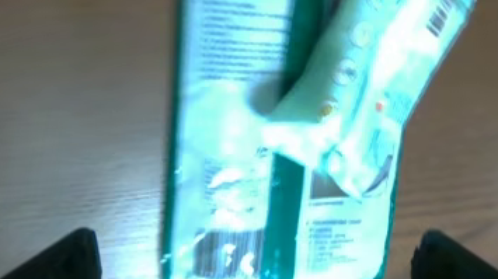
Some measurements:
(1) Should the robot shift its gripper right or left to make more space between the gripper and the green package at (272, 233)?
Solution: left
(2) Is the barcode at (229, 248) currently positioned right of the claw? True or false?
Solution: False.
